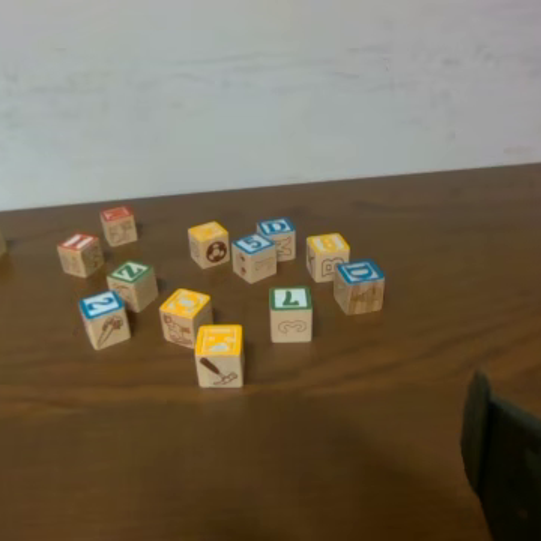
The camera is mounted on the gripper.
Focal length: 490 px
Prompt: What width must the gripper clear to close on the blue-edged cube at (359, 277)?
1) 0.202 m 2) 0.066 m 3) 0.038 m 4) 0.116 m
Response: 3

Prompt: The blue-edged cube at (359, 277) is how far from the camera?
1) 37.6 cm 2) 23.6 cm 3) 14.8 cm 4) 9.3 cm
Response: 1

